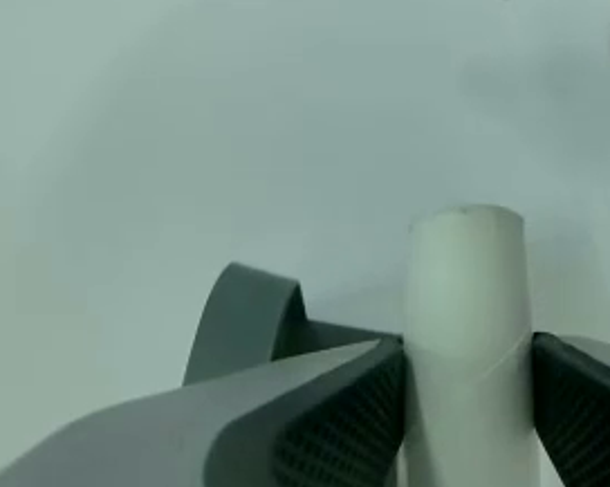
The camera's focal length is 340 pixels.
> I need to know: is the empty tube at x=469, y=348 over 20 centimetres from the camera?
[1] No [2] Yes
1
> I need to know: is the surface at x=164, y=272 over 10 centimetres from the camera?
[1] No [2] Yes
2
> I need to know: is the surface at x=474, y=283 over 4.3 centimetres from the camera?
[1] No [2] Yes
2
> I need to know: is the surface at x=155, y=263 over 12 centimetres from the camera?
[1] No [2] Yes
2
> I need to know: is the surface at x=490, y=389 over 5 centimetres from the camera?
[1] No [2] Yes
2
